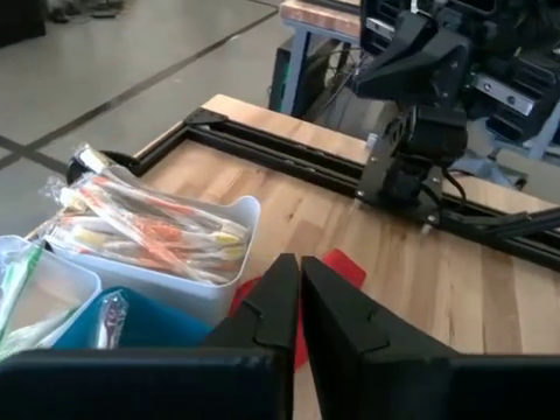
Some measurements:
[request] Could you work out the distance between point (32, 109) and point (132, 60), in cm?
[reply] 99.7 cm
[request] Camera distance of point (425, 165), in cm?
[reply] 54.6 cm
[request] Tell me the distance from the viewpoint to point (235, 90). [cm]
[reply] 280.6 cm
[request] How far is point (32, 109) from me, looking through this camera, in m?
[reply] 2.200 m
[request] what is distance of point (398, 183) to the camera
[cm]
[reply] 56.6 cm
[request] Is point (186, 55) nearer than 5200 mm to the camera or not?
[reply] yes
